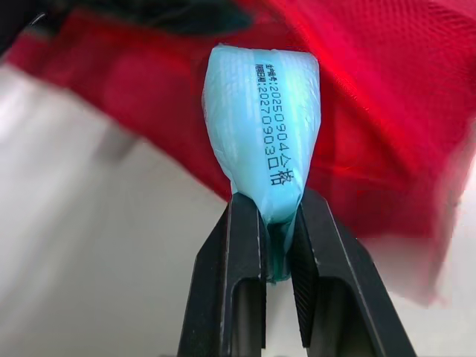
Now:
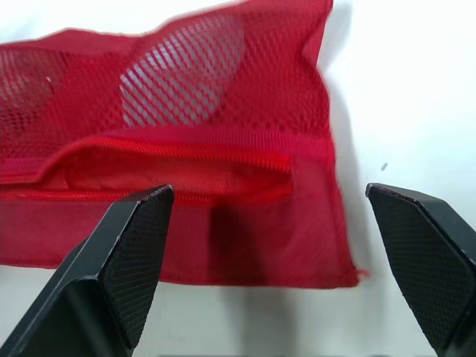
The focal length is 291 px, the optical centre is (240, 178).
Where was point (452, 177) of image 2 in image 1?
out of view
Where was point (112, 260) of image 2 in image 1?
on the gripper
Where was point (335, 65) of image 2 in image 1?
out of view
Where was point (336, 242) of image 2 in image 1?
moved
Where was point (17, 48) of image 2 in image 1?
out of view
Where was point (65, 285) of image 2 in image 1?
on the gripper
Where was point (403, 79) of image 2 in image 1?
out of view
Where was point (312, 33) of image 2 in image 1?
out of view
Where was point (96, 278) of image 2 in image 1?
on the gripper
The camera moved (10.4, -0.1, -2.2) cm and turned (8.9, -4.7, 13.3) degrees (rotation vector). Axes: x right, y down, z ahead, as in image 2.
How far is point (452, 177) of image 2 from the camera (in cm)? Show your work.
Match in image 1: out of view, so can't triangulate
Estimated depth ≈ 10.8 cm
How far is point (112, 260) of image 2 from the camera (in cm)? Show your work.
Match in image 1: it moves with the camera, so can't triangulate
Estimated depth ≈ 6.1 cm
